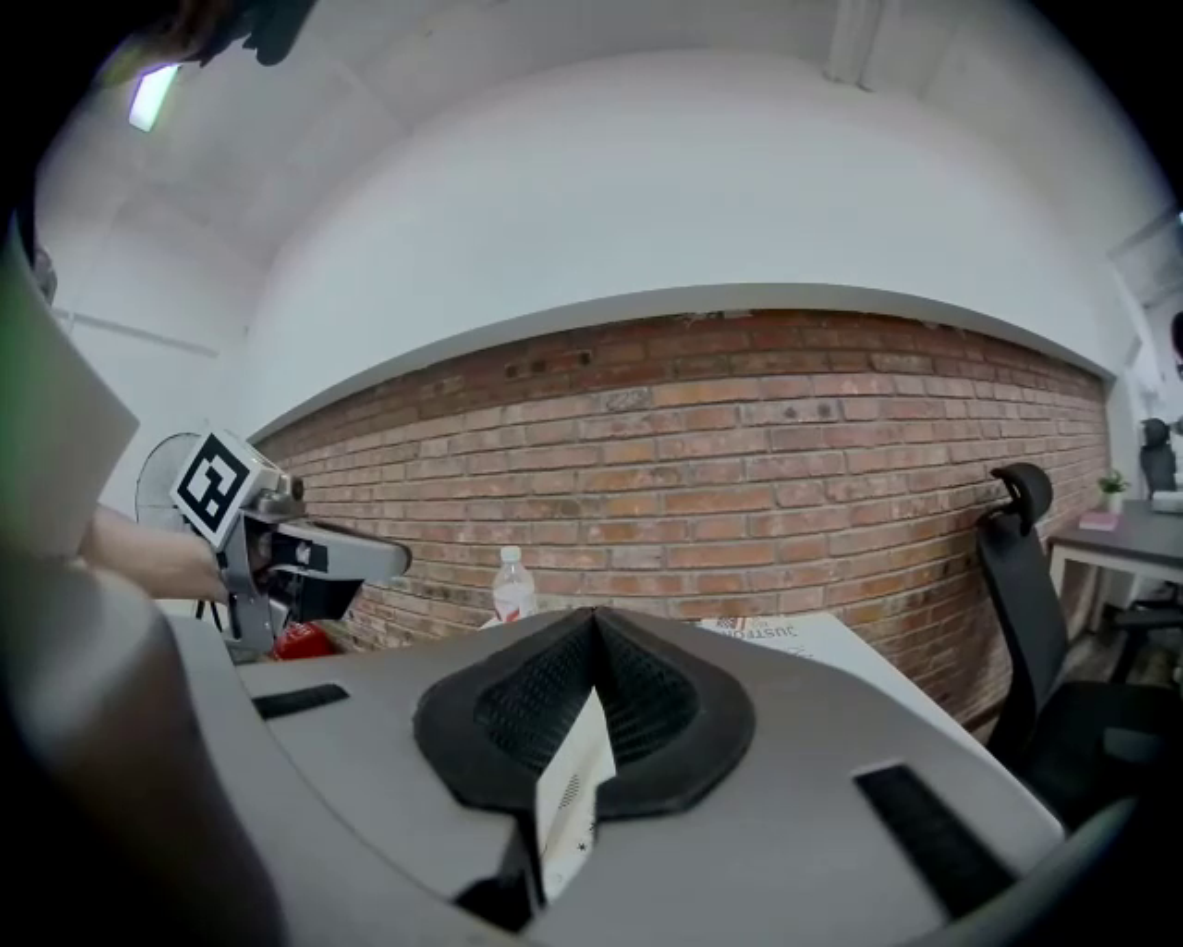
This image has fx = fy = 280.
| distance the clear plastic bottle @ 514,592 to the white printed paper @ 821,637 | 58 centimetres |
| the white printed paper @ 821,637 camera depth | 40 centimetres |
